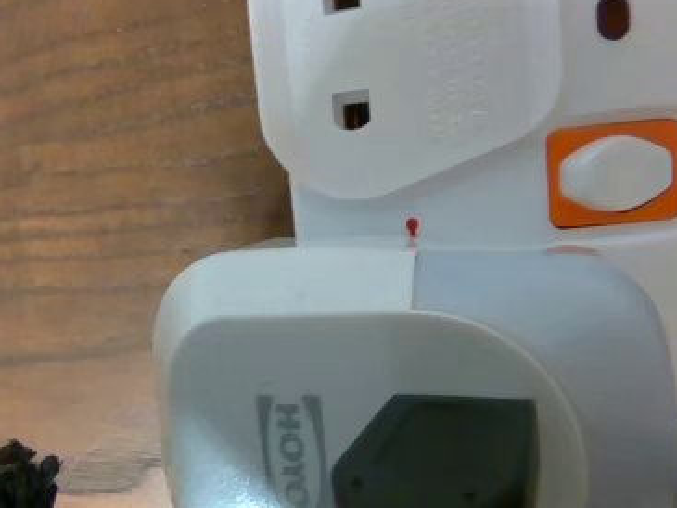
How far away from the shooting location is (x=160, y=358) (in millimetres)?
82

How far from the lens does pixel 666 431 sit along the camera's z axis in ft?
0.225

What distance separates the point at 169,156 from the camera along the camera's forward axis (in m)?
0.139

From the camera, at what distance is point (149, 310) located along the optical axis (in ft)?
0.478

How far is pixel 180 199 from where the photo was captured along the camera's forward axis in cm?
14.0

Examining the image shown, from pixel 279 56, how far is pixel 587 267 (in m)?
0.057

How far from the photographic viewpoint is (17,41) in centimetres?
14.4

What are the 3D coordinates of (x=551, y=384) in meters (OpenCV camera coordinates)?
(0.023, 0.014, 0.066)

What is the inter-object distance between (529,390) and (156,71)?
0.110 meters

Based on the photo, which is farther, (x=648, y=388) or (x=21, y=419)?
(x=21, y=419)

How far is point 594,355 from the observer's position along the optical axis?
0.224ft

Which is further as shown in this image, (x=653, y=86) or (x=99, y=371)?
(x=99, y=371)

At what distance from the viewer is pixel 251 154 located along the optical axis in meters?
0.134

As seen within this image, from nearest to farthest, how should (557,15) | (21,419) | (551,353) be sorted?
(551,353) < (557,15) < (21,419)

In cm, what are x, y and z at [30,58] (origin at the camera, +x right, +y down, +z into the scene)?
(-7.6, -4.8, 14.4)

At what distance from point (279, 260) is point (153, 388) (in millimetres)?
87

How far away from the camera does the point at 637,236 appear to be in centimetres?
9.6

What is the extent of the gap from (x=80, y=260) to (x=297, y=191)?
75mm

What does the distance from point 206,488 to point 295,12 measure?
0.242 ft

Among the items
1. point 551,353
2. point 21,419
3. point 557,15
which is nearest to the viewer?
point 551,353

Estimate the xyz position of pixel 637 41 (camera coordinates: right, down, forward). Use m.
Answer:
(0.044, -0.031, 0.091)

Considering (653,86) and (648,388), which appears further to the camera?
(653,86)

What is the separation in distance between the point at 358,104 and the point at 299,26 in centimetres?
1.6
